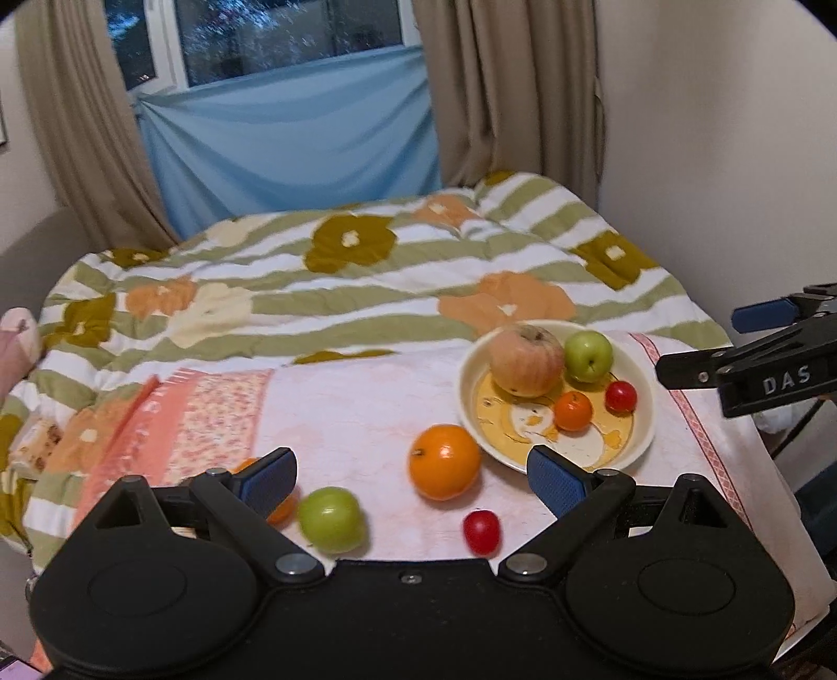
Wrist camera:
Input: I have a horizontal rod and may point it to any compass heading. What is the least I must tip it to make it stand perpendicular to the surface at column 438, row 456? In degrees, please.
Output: 67°
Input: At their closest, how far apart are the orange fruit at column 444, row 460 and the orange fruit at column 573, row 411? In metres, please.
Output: 0.088m
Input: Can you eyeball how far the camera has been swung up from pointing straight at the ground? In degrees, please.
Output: 50°
